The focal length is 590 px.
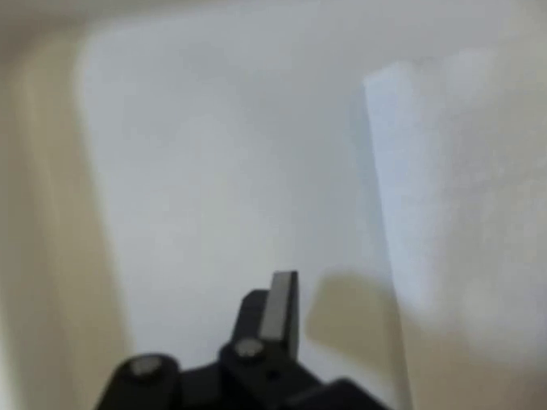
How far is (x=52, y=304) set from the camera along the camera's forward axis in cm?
17.6

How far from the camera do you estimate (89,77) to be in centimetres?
18.2

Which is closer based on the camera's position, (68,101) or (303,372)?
(303,372)

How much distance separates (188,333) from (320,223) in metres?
0.051

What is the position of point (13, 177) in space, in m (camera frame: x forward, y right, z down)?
(0.174, -0.072, -0.007)

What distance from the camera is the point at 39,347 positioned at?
16.8 cm

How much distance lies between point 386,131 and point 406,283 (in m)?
0.045

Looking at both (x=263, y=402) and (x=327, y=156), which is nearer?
(x=263, y=402)

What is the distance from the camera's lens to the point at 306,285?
0.567 feet

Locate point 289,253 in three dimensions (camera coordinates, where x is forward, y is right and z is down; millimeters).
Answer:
(174, 5, 14)

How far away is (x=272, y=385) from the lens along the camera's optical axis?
0.107 m

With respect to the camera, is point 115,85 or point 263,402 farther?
point 115,85

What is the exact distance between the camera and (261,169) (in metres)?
0.175

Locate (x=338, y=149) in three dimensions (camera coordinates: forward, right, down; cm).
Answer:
(17.2, 1.9, -1.6)

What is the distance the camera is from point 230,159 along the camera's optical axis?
0.578 feet

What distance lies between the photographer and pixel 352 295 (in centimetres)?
17.1

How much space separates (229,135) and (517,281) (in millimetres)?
94

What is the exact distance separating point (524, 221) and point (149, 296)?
0.112 meters

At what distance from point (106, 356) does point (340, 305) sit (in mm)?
71

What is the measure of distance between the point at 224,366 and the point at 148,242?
7.1 centimetres

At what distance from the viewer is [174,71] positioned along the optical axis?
7.03 inches
